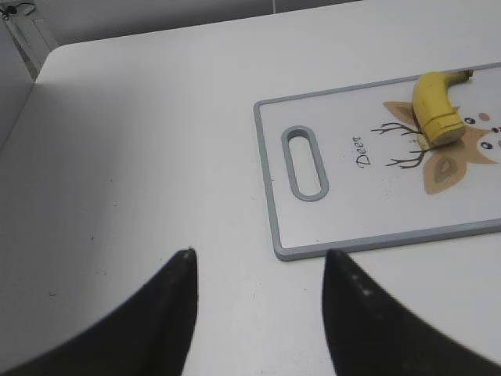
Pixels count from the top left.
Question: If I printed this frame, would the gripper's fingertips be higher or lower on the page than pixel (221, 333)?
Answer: higher

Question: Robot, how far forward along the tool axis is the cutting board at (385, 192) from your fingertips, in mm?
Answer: 261 millimetres

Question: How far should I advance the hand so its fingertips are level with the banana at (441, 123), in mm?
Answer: 296 millimetres

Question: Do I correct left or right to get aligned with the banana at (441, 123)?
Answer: right

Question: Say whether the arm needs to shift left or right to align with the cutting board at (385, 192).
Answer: right

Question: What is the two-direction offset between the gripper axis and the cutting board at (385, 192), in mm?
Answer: right by 131 millimetres, down by 79 millimetres

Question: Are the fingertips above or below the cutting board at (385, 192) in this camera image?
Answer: below

